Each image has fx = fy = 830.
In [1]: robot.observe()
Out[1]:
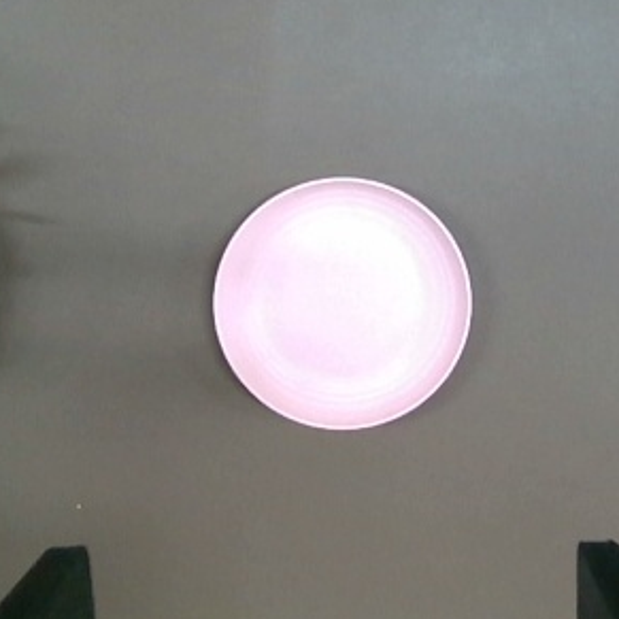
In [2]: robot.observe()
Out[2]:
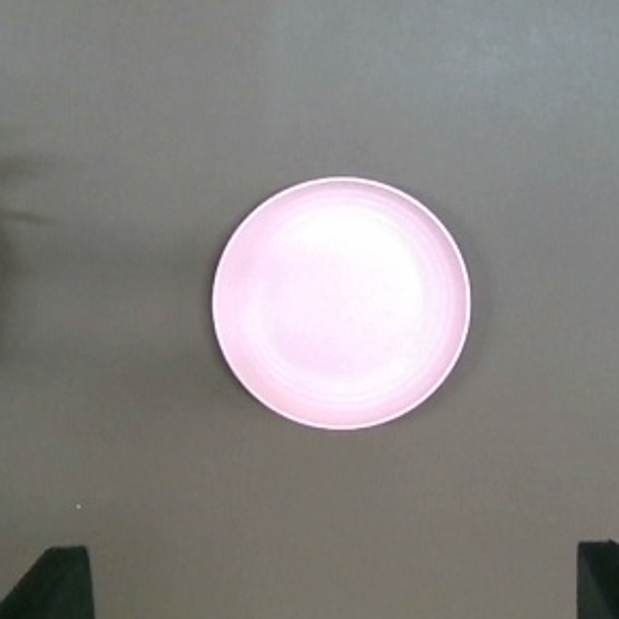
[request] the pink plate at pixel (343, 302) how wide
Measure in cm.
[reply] I'd say 19.9 centimeters.
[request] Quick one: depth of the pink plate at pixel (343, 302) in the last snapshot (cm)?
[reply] It's about 64.6 centimeters away.
